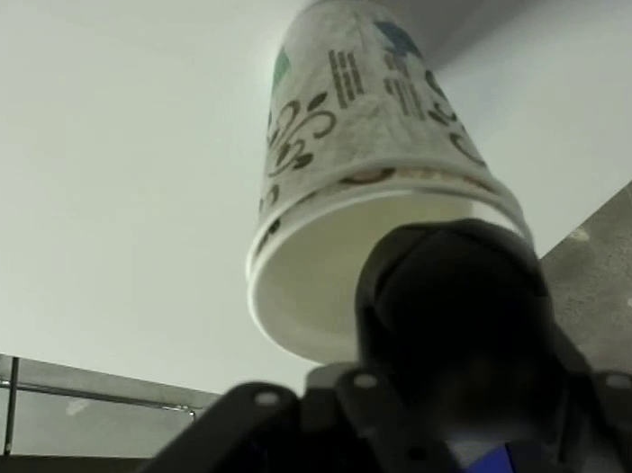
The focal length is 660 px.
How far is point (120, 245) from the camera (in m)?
0.346
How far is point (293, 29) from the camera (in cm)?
25.6
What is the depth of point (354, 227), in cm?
18.1
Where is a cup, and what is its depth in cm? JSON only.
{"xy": [374, 165], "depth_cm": 17.4}
